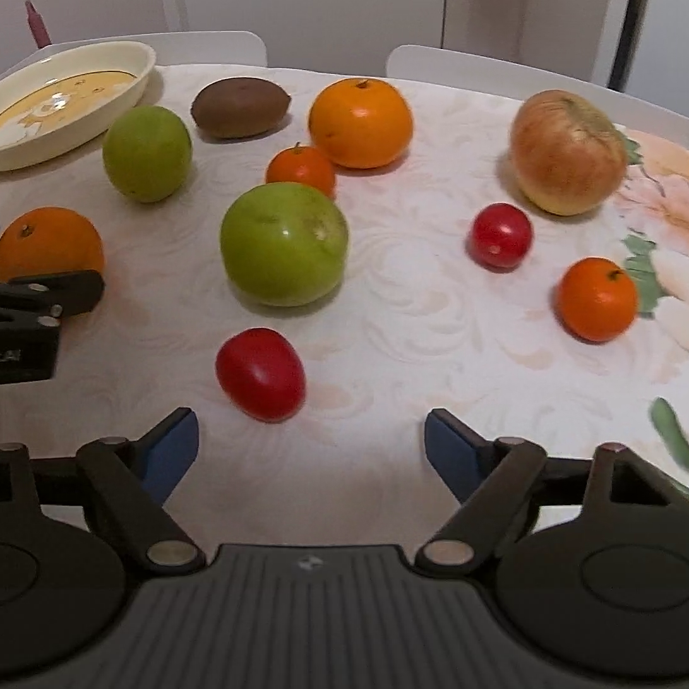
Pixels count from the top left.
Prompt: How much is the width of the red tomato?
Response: around 3.0 cm

